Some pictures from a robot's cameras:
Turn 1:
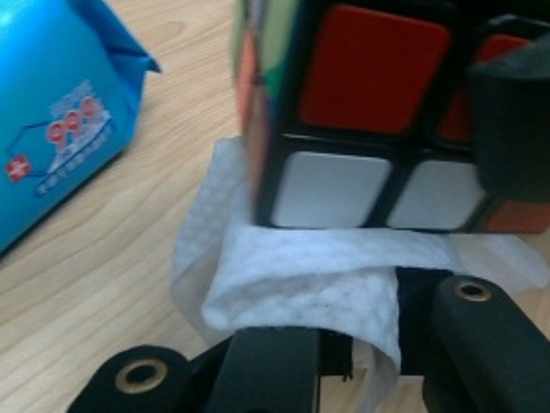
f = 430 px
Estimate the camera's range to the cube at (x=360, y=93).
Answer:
1.7 inches.
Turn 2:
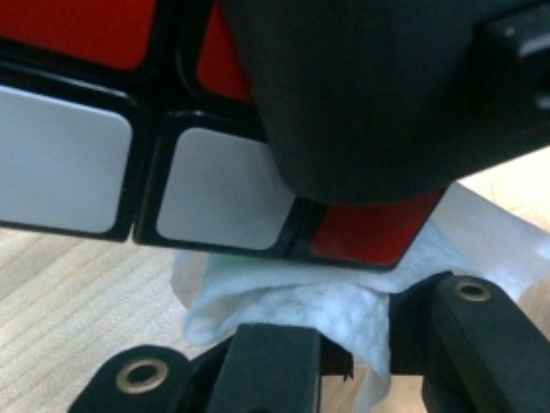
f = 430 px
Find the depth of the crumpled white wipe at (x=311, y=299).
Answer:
3.2 inches.
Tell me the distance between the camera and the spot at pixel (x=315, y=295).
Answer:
3.2 inches.
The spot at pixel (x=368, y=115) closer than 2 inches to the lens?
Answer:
Yes.
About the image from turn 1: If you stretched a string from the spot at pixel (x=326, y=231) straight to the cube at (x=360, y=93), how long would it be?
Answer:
1.1 inches.
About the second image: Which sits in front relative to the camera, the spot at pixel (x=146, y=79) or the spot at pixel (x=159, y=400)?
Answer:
The spot at pixel (x=146, y=79).
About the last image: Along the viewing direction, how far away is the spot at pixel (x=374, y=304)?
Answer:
3.3 inches.
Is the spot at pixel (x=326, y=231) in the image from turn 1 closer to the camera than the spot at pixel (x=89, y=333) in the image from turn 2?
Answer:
Yes.
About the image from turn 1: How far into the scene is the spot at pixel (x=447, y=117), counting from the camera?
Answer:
1.8 inches.
